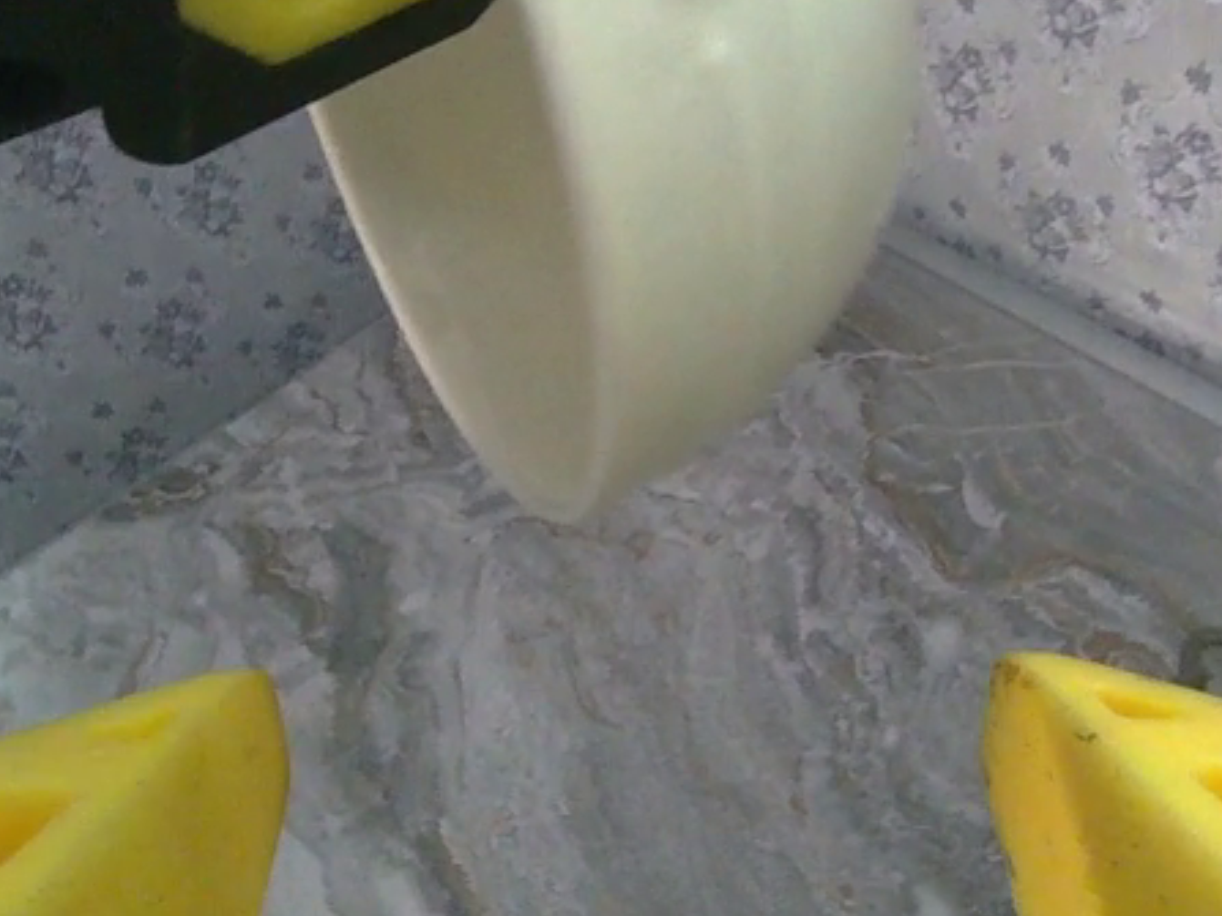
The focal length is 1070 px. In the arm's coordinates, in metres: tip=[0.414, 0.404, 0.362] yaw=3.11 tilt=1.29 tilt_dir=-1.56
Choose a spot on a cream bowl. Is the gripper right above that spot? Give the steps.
Cream bowl: pixel (646, 118)
Spot straight below the gripper: below the picture
Offset right in the picture ~ 0.009 m
Offset up in the picture ~ 0.025 m
Picture right, in the arm's axes = (cos(yaw), sin(yaw)) = (cos(3.11), sin(3.11)) = (-1.000, 0.032)
Picture up, in the arm's axes = (-sin(yaw), cos(yaw)) = (-0.032, -1.000)
Move = offset right * picture right + offset up * picture up = 0.009 * (-1.000, 0.032) + 0.025 * (-0.032, -1.000) = (-0.010, -0.025) m
New position = tip + move = (0.414, 0.404) + (-0.010, -0.025) = (0.404, 0.379) m
Length of the move = sqrt((-0.010)**2 + (-0.025)**2) = 0.027 m
Lined up (within 0.02 m)? 0.027 >= 0.02, so no
